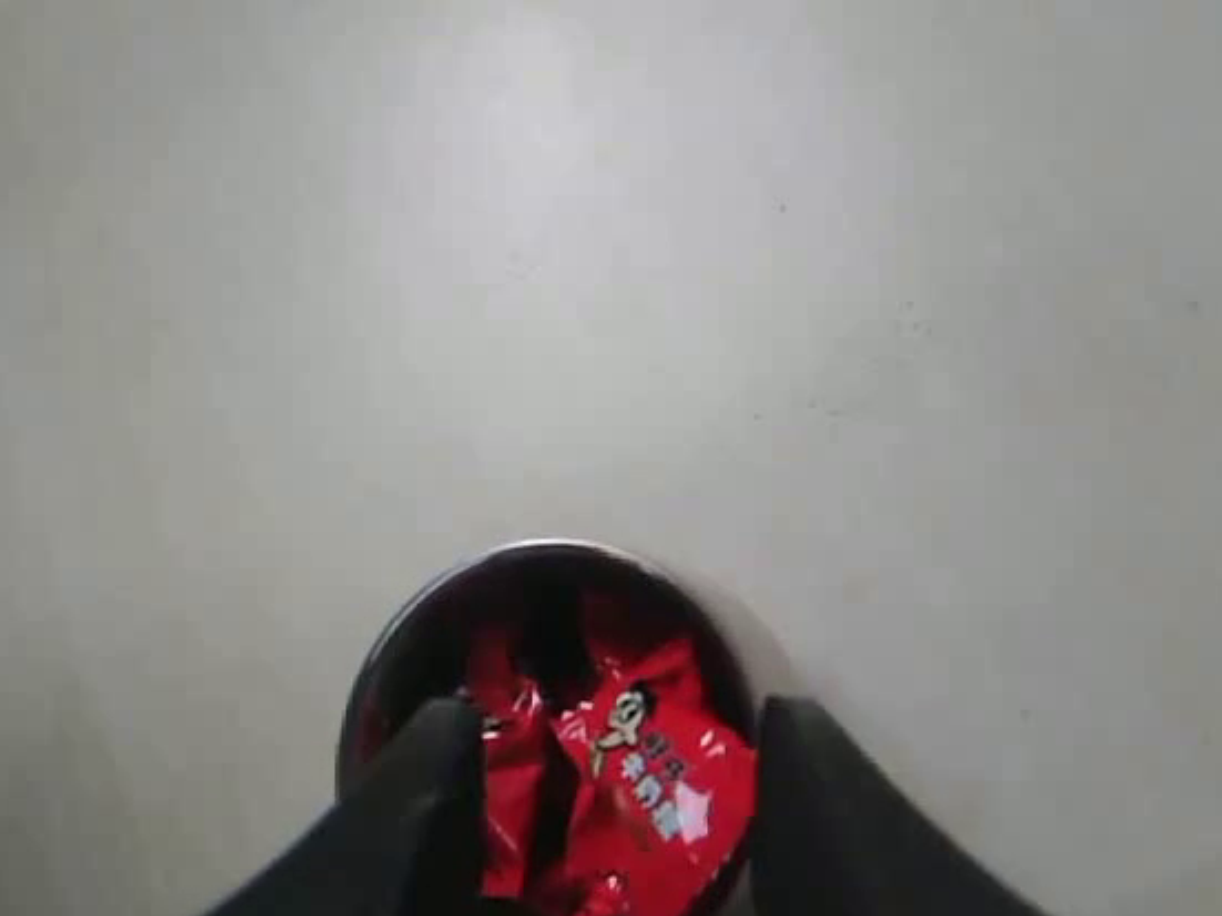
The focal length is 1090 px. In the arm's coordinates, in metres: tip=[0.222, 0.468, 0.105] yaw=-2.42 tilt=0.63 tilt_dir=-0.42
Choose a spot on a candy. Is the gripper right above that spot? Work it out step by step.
Candy: at (657, 806)
Where the gripper would land: (708, 761)
Gap right in the image ≈ -0.008 m
Gap up in the image ≈ -0.006 m
Image right, in the arm's axes = (cos(yaw), sin(yaw)) = (cos(-2.42), sin(-2.42)) = (-0.751, -0.661)
Image up, in the arm's axes = (-sin(yaw), cos(yaw)) = (0.661, -0.751)
Move = gap right × image right + gap up × image up = -0.008 × (-0.751, -0.661) + (-0.006) × (0.661, -0.751) = (0.002, 0.010) m
Goal = tip + move = (0.222, 0.468) + (0.002, 0.010) = (0.224, 0.478) m
Distance to move = √(0.002² + 0.010²) = 0.010 m
Lined up (within 0.02 m)? 0.010 < 0.02, so yes
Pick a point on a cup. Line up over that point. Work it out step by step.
Cup: at (544, 553)
Where the gripper would land: (708, 761)
Gap right in the image ≈ -0.025 m
Gap up in the image ≈ 0.032 m
Image right, in the arm's axes = (cos(yaw), sin(yaw)) = (cos(-2.42), sin(-2.42)) = (-0.751, -0.661)
Image up, in the arm's axes = (-sin(yaw), cos(yaw)) = (0.661, -0.751)
Move = gap right × image right + gap up × image up = -0.025 × (-0.751, -0.661) + 0.032 × (0.661, -0.751) = (0.040, -0.008) m
Goal = tip + move = (0.222, 0.468) + (0.040, -0.008) = (0.262, 0.460) m
Distance to move = √(0.040² + (-0.008)²) = 0.041 m
Lined up to begin with (within 0.02 m)? 0.041 ≥ 0.02, so no
